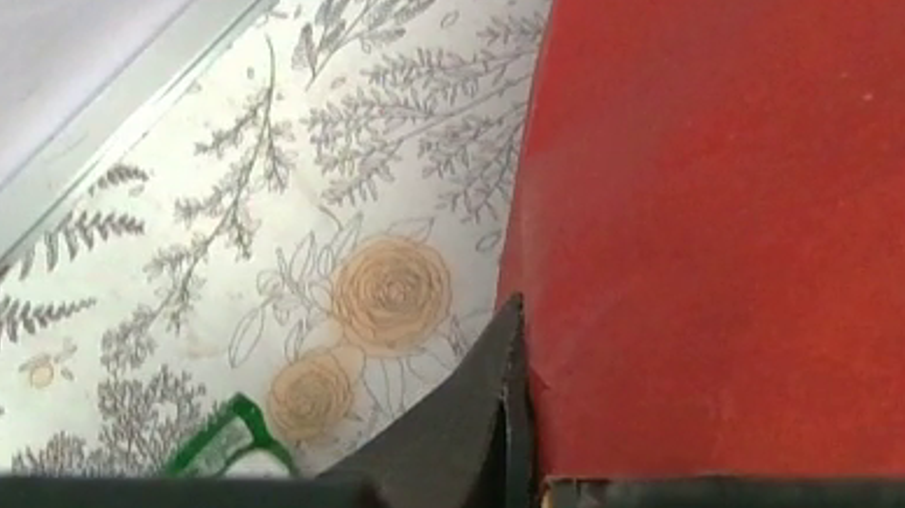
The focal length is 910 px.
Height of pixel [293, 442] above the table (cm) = 0
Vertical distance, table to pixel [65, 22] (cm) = 2
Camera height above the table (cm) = 28
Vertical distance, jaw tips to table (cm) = 14
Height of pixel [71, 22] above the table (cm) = 2
